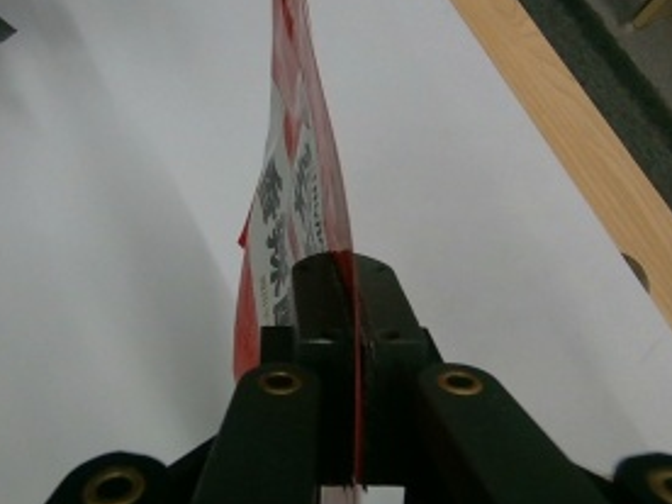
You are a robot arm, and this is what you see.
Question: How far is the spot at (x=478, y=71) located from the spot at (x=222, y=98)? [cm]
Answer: 22.3 centimeters

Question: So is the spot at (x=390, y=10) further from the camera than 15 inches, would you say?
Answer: yes

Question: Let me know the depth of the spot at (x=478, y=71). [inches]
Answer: 18.6 inches

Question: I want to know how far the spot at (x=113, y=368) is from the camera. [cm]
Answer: 32.6 centimeters

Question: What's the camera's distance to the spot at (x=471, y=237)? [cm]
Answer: 41.3 centimeters

